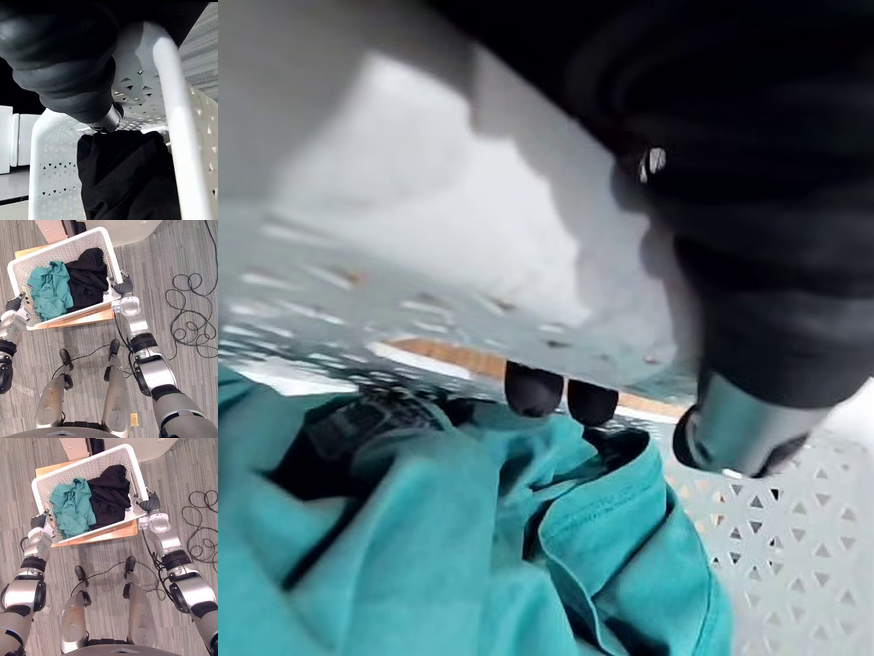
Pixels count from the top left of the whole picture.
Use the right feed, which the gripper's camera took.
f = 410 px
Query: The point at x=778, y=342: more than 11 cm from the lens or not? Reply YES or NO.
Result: NO
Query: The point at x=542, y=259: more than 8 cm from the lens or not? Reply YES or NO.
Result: NO
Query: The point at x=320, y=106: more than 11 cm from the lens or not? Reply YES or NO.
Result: NO
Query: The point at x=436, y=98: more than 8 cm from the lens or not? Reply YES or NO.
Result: NO
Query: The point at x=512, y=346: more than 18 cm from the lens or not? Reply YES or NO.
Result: NO
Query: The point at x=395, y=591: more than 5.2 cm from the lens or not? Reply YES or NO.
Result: YES
